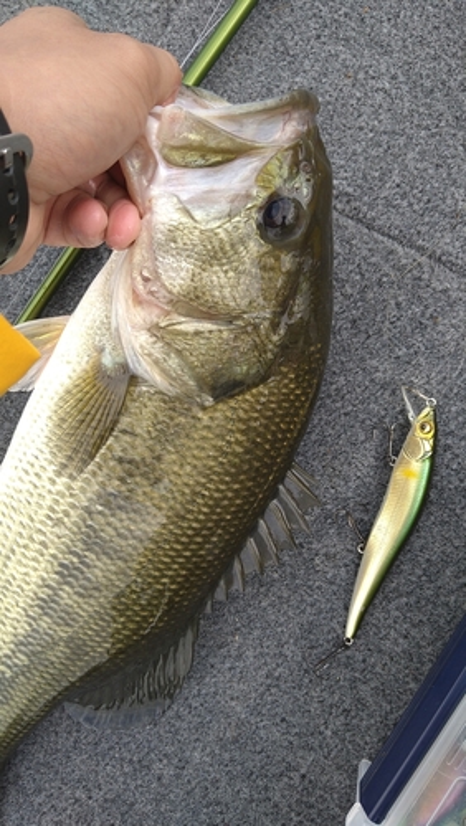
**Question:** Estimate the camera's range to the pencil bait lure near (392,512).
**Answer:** About 49.8 cm from the camera.

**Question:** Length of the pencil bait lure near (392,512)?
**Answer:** It comes to about 12.5 cm.

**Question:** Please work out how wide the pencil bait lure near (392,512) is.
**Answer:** 1.5 cm wide.

